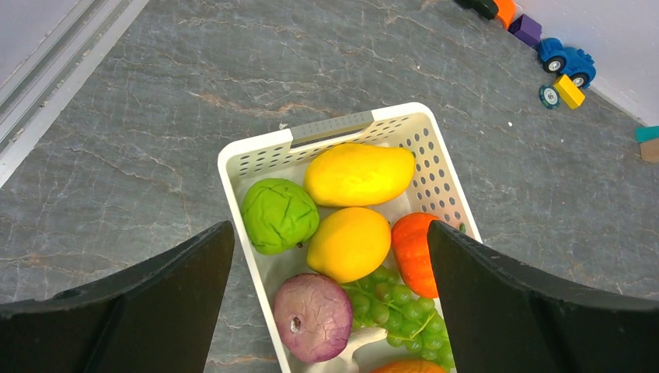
Input: Is the yellow mango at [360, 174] skinnier than 100 millimetres? Answer yes or no.
Output: yes
Input: Which way, up or down in the image, would the basket at [275, 155] have to slide to end up at the orange pumpkin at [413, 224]?
Output: down
Input: To put the basket at [275, 155] where the orange pumpkin is, should it go right or left in the photo?
Output: right
